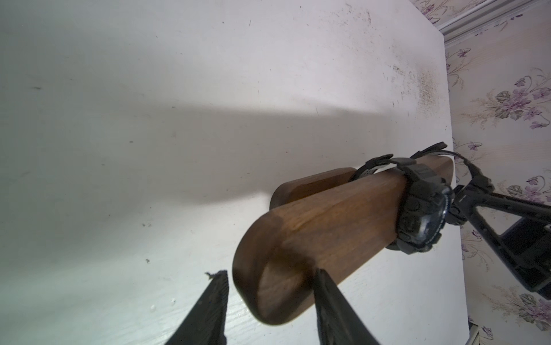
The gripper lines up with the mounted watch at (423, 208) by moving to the right.
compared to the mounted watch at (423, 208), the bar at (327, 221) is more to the left in this shot.
